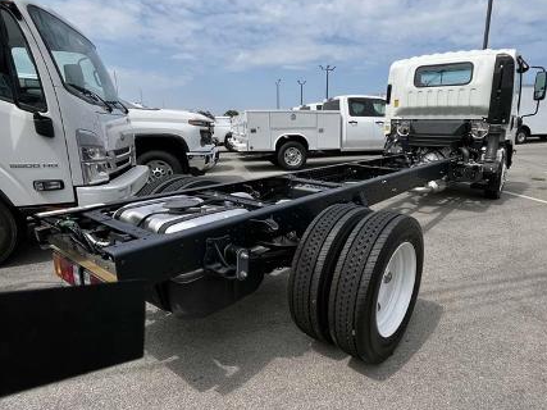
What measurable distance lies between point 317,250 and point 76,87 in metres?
3.17

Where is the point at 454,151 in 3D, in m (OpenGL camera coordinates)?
(3.18, 0.93, -6.46)

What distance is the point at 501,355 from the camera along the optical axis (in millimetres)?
2439

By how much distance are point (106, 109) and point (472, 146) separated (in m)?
5.52

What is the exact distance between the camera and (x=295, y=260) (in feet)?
7.75

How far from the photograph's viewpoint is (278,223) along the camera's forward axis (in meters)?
2.66

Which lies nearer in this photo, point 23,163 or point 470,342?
point 470,342

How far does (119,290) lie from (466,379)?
2092 mm

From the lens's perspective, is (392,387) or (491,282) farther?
(491,282)

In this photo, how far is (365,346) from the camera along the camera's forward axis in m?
2.21

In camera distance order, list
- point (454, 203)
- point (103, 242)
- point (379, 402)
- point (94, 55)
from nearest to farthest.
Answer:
1. point (379, 402)
2. point (103, 242)
3. point (94, 55)
4. point (454, 203)

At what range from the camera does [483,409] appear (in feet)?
6.58

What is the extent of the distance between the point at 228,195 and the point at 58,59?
2.14 meters

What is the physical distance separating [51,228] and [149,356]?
1015mm

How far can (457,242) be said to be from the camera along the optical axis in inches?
182

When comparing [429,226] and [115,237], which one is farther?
[429,226]

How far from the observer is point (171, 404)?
2243 millimetres

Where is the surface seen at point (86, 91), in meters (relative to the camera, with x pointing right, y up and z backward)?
(-1.90, 1.17, -4.34)

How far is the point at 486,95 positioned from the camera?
6.08m

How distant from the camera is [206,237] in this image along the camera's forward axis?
223cm

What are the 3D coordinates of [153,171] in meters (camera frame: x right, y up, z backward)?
(-2.23, 0.64, -7.77)

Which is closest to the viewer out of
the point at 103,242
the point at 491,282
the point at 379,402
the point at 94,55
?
the point at 379,402

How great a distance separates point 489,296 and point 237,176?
7.52 metres
